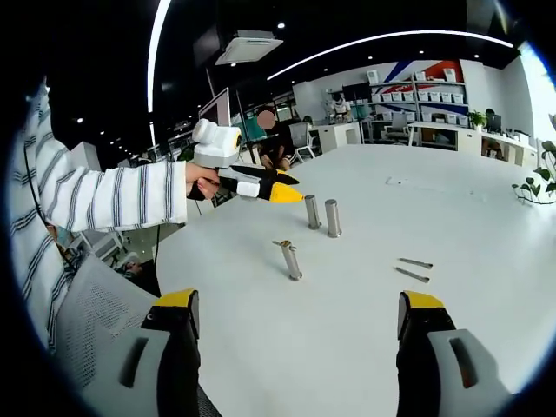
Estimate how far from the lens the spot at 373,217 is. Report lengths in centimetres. about 33.6 cm
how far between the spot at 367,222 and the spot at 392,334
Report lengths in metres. about 0.221 m
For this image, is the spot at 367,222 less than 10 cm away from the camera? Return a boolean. false
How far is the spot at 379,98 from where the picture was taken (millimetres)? about 4083 mm
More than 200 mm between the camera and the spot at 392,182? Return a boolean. true
